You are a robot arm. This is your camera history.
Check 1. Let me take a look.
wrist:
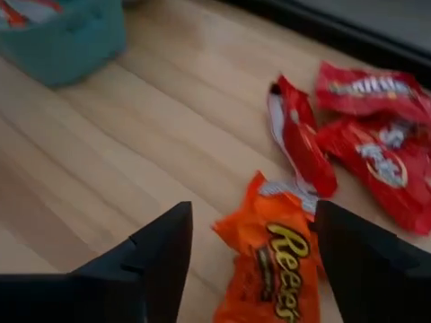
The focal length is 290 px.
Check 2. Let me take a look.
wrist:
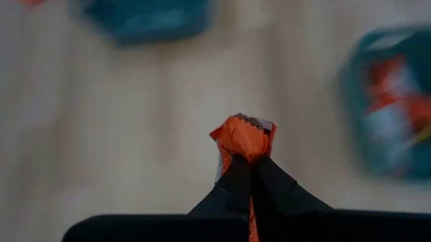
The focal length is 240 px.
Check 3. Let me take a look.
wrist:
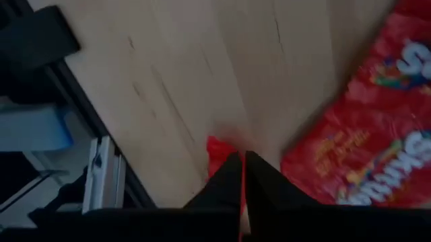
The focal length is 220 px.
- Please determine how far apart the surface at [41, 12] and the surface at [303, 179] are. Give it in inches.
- 6.5 inches
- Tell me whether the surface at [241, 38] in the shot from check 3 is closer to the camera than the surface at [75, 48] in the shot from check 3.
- yes
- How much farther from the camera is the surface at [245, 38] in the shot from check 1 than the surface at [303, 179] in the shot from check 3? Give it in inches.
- 5.7 inches
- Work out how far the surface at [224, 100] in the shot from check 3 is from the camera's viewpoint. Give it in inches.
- 4.5 inches
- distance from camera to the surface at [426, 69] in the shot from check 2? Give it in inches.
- 9.6 inches
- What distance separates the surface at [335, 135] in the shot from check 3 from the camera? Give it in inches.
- 4.0 inches
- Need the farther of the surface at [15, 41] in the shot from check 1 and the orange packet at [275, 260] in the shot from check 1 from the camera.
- the surface at [15, 41] in the shot from check 1
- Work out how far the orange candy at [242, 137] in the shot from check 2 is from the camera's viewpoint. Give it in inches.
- 3.9 inches
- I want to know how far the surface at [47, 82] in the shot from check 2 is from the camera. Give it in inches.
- 11.7 inches
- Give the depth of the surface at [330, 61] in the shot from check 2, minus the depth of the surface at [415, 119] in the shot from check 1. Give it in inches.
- 4.3 inches
